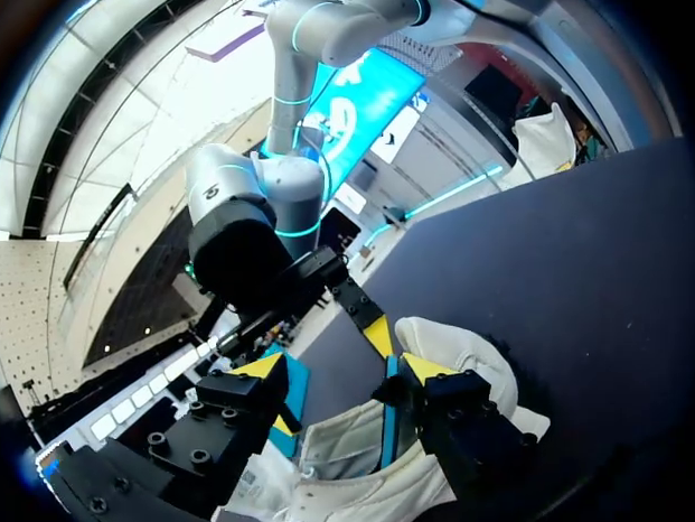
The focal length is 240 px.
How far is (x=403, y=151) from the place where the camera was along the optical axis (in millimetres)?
3889

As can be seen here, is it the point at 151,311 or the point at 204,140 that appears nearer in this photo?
the point at 204,140

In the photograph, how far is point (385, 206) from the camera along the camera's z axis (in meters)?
5.436

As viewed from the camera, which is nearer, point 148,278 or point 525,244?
point 525,244

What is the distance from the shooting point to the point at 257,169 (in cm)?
30.6

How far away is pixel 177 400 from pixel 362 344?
6024mm

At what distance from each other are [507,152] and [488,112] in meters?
0.340

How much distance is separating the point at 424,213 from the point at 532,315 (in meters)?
4.754

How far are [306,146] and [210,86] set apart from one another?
4806 millimetres

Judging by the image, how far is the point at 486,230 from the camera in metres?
0.374

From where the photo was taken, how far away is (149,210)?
3.883 meters

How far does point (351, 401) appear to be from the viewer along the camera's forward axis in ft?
1.112

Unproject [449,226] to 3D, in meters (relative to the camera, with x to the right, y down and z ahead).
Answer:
(0.260, -0.088, 0.562)

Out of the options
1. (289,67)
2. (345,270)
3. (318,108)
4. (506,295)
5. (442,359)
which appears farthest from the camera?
(318,108)

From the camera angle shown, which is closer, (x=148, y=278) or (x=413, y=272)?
(x=413, y=272)

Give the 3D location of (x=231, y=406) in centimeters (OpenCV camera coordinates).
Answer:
(-4.2, 5.2, 6.6)

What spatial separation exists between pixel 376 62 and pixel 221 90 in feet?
13.920

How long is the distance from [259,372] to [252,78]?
540.7 centimetres

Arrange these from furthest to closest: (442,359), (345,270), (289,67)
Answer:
1. (289,67)
2. (345,270)
3. (442,359)

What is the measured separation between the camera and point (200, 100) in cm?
330.1

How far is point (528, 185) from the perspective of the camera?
31.4 cm

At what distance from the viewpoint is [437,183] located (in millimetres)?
3986

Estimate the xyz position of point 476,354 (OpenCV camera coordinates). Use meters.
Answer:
(0.068, 0.049, 0.104)
